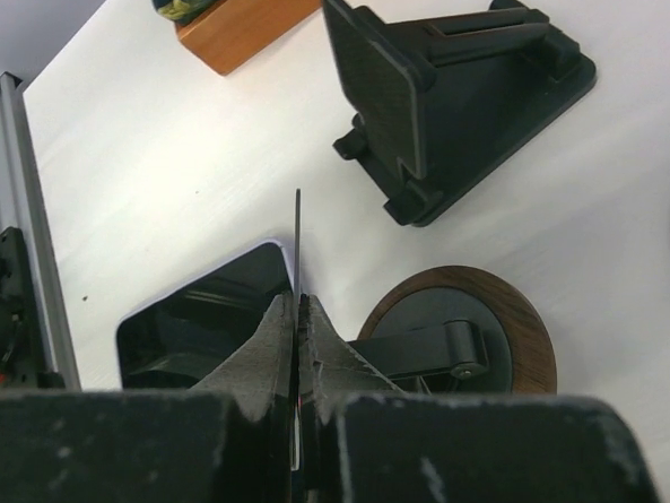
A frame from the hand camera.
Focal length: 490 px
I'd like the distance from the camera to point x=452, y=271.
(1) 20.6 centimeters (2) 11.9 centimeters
1
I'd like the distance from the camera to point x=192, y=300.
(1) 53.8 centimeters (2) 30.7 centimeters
2
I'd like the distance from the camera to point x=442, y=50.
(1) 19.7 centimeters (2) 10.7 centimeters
1
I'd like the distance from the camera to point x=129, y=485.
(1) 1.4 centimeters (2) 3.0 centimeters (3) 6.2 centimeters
2
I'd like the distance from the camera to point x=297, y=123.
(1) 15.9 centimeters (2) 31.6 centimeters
2
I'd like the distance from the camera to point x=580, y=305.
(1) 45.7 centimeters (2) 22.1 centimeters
2
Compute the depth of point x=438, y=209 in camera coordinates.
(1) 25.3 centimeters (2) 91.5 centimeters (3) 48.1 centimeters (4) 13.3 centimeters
1
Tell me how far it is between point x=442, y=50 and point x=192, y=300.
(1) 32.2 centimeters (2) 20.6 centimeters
2
